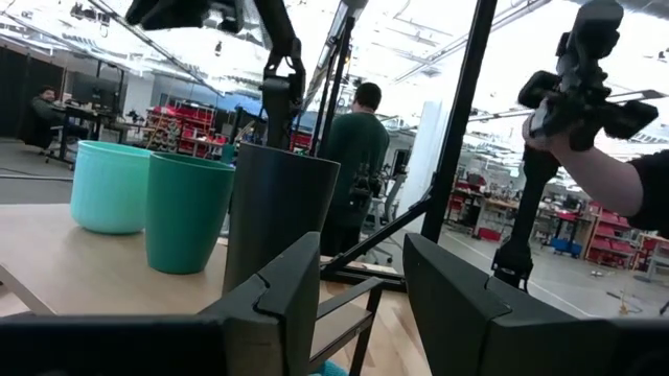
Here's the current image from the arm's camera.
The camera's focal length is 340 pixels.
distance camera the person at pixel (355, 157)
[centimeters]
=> 199.3cm
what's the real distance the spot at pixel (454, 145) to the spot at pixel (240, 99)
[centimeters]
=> 489.6cm
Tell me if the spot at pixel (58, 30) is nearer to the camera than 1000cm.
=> yes
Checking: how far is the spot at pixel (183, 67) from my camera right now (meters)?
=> 4.995m
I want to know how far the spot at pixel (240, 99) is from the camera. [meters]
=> 5.163m
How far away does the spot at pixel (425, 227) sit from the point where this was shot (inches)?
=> 31.4in
